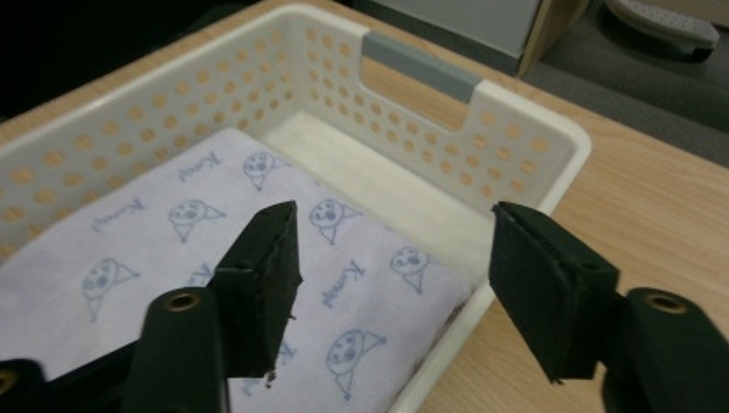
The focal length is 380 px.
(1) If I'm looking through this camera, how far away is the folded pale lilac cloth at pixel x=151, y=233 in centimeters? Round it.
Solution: Approx. 20 centimetres
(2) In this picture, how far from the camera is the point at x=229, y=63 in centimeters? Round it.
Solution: Approx. 24 centimetres
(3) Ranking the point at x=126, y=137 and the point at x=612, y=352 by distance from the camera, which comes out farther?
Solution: The point at x=126, y=137
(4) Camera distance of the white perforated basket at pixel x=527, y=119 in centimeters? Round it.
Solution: Approx. 19 centimetres
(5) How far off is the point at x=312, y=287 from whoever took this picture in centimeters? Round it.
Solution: Approx. 18 centimetres
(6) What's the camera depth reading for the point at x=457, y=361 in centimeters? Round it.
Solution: Approx. 20 centimetres
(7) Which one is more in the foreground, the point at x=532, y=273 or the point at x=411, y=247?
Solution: The point at x=532, y=273
